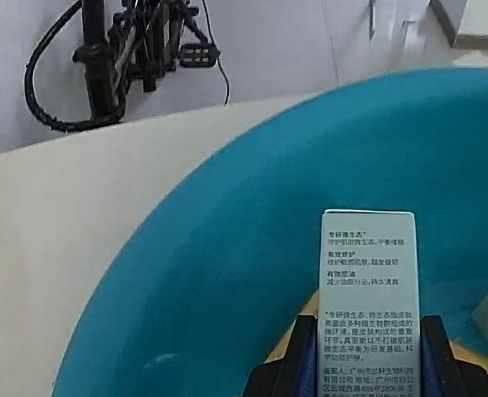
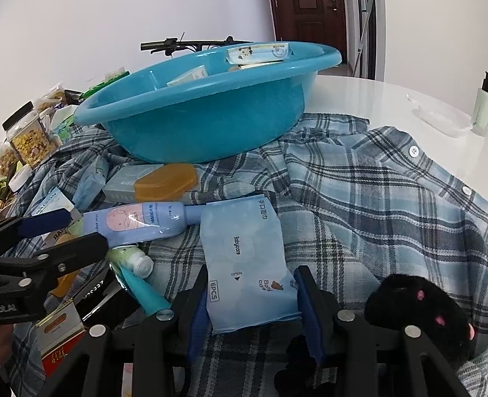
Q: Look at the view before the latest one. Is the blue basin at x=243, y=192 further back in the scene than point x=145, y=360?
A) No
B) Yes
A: B
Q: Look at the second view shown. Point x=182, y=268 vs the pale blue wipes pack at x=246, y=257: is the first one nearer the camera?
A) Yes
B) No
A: B
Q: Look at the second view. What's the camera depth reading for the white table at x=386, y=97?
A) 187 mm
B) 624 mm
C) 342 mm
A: C
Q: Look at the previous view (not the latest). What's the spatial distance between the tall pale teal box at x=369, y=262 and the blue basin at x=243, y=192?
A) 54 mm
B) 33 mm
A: A
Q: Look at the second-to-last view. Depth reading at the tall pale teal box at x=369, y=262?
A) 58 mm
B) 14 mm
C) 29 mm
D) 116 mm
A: D
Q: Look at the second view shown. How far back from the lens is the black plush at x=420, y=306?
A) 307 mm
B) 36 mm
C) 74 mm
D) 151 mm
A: C
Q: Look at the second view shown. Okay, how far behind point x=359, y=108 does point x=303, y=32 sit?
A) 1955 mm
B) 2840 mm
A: B
